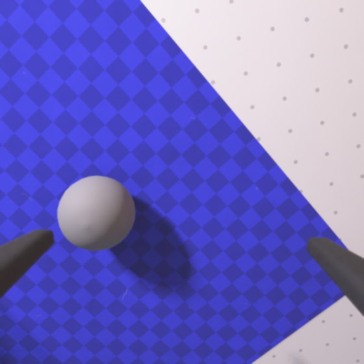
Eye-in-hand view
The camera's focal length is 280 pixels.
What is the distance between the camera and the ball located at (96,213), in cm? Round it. 19 centimeters
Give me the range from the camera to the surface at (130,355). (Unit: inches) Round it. 11 inches
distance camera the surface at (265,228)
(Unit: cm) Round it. 25 centimeters
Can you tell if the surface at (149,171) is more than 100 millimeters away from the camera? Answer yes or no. yes
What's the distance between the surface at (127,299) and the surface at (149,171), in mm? 123 millimeters
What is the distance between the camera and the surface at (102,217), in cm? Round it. 19 centimeters
